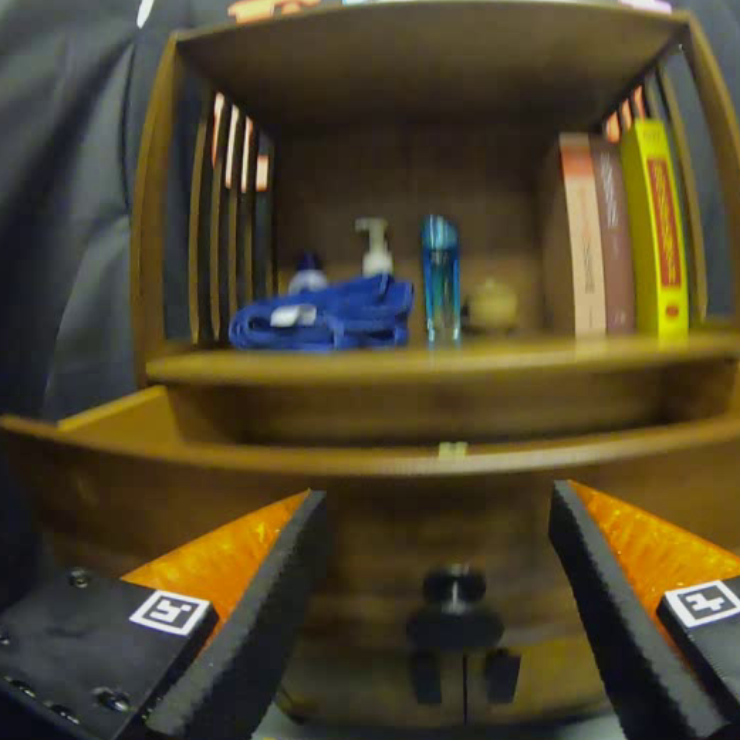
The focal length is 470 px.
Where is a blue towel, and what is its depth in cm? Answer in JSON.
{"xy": [364, 306], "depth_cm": 51.1}
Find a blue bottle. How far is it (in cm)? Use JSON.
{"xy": [439, 232], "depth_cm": 69.3}
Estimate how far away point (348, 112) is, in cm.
67.1
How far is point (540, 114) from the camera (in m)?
0.70
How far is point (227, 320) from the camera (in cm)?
56.4
